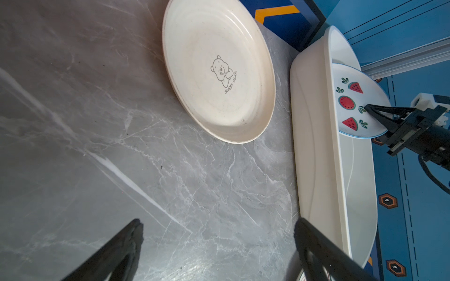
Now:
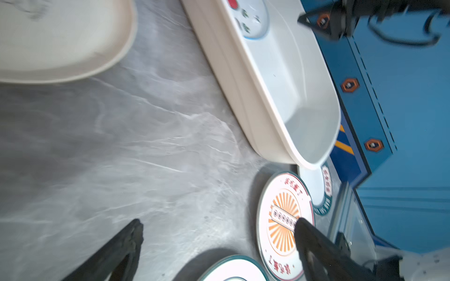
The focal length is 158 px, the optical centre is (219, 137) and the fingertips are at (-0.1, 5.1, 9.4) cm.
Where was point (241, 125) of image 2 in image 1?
[299, 200]
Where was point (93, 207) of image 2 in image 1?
[211, 232]
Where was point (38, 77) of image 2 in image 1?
[219, 131]
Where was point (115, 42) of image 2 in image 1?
[257, 118]
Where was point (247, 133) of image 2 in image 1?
[303, 211]
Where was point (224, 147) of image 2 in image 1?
[284, 215]
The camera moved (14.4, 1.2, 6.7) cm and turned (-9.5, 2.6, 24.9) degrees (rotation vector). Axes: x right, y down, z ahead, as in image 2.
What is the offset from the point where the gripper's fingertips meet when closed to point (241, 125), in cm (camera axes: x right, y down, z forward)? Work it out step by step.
Match in image 1: (299, 200)
Lens distortion: small
With the camera's turn undone = (299, 200) rotated by (9.5, -2.6, -24.9) degrees = (300, 136)
Disparity in x = 300 - 241 = 59 px
Pixels from centre = 300 - 219 = 81 px
Depth = (focal length · move right - pixels from centre · move ahead) / disparity = (158 · 14.4 - 81 · 6.7) / 59 = (2275.2 - 542.7) / 59 = 1732.5 / 59 = 29.4 cm
Right of the camera = (x - centre x) · depth / focal length = (241 - 219) · 29.4 / 158 = 4.1 cm
Down from the camera = (y - centre y) · depth / focal length = (125 - 137) · 29.4 / 158 = -2.2 cm
From the fingertips = (right, down, depth) - fingertips = (4.1, -2.2, 29.4) - (-0.1, 5.1, 9.4) = (4.2, -7.3, 20.0) cm
Between the fingers? no
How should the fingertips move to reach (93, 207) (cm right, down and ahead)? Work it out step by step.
Match in image 1: (211, 232)
Lens distortion: small
With the camera's turn undone = (211, 232) rotated by (9.5, -2.6, -24.9) degrees = (237, 196)
Disparity in x = 237 - 93 = 144 px
Pixels from centre = 237 - 219 = 18 px
Depth = (focal length · move right - pixels from centre · move ahead) / disparity = (158 · 14.4 - 18 · 6.7) / 144 = (2275.2 - 120.6) / 144 = 2154.6 / 144 = 15.0 cm
Right of the camera ≈ -12.0 cm
Down from the camera ≈ 6.2 cm
From the fingertips = (right, down, depth) - fingertips = (-12.0, 6.2, 15.0) - (-0.1, 5.1, 9.4) = (-11.9, 1.1, 5.6) cm
Between the fingers? no
